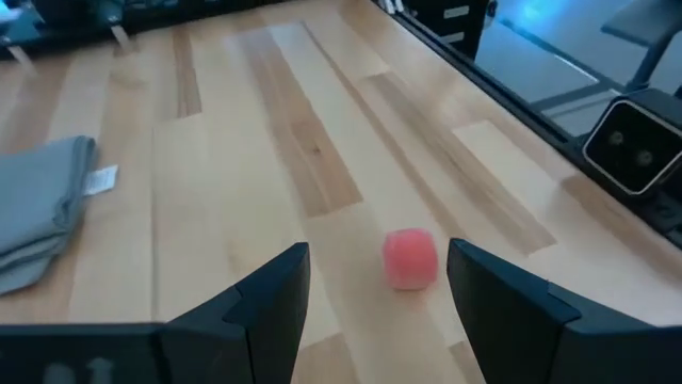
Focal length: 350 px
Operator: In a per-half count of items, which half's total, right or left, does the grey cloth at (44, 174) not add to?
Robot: Right
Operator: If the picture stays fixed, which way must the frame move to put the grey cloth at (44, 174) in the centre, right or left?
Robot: Left
